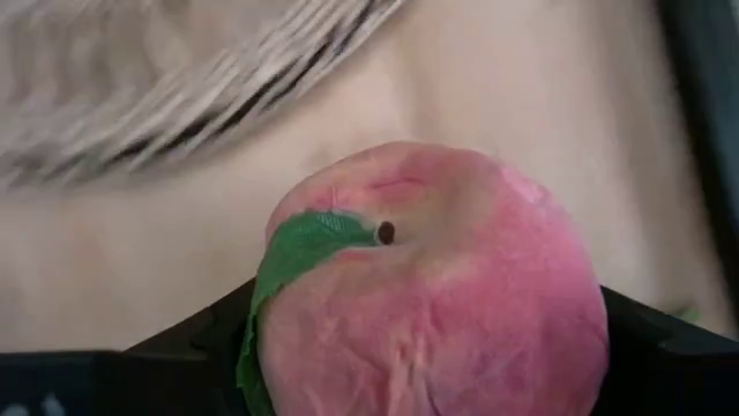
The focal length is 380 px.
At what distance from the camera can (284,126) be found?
0.463 ft

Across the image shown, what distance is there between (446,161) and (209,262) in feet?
0.345

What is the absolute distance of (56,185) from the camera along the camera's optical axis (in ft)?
0.467

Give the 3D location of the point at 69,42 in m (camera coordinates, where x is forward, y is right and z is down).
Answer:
(0.141, -0.117, -0.063)

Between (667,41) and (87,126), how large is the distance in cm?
22.1

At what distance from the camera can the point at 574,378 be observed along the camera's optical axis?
6.2 cm

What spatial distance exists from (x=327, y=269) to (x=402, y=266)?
14 mm

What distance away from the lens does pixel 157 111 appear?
140 mm

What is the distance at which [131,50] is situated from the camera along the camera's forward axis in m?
0.141

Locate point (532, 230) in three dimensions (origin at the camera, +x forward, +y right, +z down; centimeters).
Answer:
(6.8, 2.8, 0.4)

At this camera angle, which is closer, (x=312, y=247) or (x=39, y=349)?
(x=312, y=247)

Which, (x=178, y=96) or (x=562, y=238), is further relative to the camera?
(x=178, y=96)

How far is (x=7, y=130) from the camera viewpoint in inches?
5.52

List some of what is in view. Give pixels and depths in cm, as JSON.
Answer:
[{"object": "pink peach", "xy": [439, 288], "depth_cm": 6.0}]

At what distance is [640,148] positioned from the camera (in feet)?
0.459

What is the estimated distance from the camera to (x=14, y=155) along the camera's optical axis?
0.140 meters

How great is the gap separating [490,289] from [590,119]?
11.0cm
